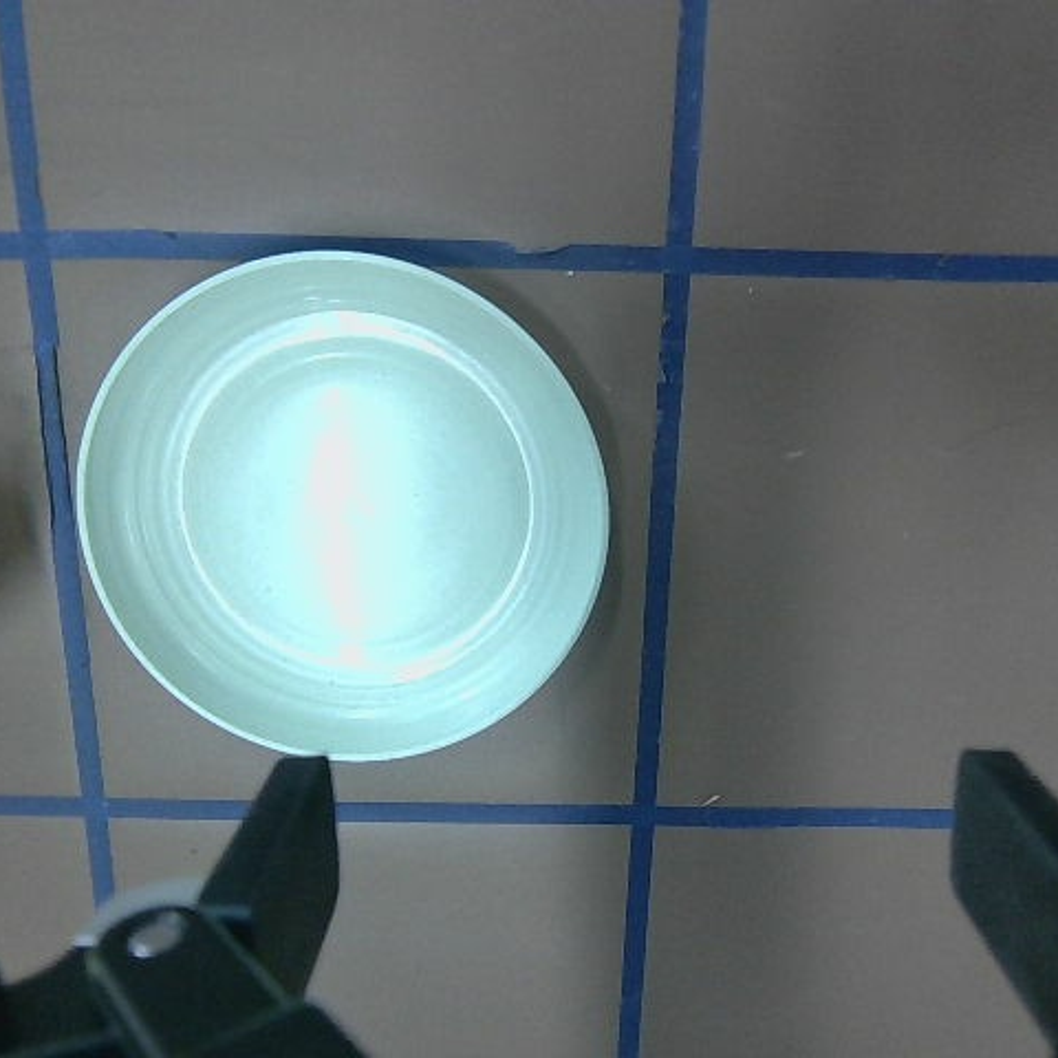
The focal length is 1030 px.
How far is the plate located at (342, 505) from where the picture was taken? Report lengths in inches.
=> It's about 16.0 inches away.
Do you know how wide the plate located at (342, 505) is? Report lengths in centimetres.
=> 19.9 centimetres wide.
